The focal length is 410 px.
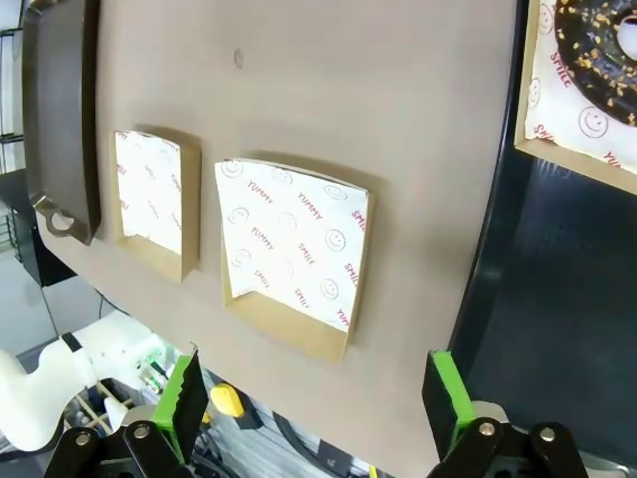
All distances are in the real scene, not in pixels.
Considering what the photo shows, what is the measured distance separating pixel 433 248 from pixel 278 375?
22.0 centimetres

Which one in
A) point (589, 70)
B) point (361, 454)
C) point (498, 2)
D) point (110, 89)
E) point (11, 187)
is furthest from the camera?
point (11, 187)

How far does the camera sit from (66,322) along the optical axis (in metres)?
3.42

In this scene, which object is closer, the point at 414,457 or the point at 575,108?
the point at 575,108

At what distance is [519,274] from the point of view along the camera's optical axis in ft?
0.78

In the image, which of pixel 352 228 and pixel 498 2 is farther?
pixel 352 228

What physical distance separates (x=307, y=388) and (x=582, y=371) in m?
0.26

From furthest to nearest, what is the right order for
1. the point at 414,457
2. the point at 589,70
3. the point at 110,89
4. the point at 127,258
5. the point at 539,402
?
the point at 127,258
the point at 110,89
the point at 414,457
the point at 539,402
the point at 589,70

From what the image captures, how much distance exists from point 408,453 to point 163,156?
0.38 m

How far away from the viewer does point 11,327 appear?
10.845 feet

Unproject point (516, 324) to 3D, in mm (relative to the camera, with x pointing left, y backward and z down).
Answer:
(-133, -247, 57)

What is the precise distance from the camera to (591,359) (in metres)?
0.22

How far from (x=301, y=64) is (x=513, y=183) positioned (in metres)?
0.18

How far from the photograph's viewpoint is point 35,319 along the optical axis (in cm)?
357.2

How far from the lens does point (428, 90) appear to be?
244 mm

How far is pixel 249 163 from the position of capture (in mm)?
311

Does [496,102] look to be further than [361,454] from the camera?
No

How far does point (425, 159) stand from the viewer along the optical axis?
0.850 ft

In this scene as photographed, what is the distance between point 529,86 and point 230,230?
0.832 ft

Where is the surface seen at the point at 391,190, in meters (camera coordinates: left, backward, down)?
(-0.051, -0.279, -0.034)

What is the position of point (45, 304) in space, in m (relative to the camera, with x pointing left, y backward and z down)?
(2.939, -3.651, 0.692)

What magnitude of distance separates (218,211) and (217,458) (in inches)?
26.61

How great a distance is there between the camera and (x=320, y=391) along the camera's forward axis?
374mm
